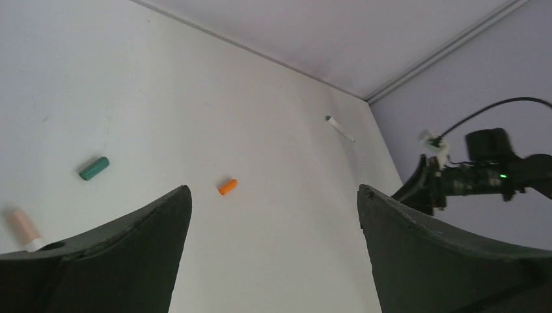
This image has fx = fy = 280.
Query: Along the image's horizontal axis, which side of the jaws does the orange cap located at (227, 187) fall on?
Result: left
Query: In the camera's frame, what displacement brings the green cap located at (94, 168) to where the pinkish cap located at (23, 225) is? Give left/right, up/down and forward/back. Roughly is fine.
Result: left: 0.03 meters; down: 0.05 meters; back: 0.05 meters
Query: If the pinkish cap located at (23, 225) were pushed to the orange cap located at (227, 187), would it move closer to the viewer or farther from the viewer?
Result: farther
